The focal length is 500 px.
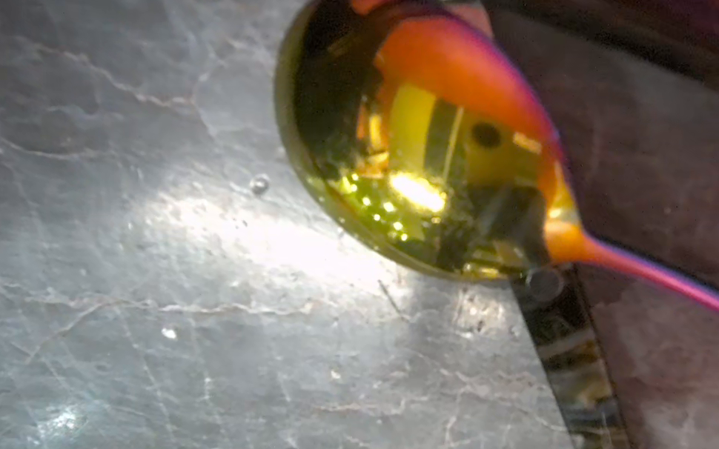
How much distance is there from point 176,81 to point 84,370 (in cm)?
7.5

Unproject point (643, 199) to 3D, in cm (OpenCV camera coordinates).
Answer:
(5.2, -0.5, 8.3)

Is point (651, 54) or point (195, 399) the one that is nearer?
point (651, 54)

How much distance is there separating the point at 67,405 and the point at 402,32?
125mm

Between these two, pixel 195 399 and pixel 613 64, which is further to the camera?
pixel 195 399

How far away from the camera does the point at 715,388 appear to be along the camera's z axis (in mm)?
92

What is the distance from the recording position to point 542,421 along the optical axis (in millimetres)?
108

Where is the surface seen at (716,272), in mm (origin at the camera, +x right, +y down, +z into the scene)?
(69, 8, 83)

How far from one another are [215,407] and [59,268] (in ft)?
0.143

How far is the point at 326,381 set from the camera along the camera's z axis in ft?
0.394

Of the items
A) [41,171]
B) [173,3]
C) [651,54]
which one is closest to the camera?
[651,54]

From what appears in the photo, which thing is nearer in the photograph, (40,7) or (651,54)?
(651,54)

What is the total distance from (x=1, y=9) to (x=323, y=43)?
0.060 meters

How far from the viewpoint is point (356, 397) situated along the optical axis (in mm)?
119

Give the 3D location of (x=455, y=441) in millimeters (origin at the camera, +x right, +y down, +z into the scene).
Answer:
(24, 49, 117)

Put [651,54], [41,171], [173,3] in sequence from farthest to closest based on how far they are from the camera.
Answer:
[41,171], [173,3], [651,54]

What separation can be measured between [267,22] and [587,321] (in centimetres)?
7.4

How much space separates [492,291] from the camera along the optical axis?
0.099 metres

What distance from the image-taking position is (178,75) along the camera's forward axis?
0.102m

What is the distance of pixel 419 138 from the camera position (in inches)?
3.08

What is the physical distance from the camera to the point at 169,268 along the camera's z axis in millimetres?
119

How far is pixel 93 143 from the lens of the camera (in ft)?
0.370
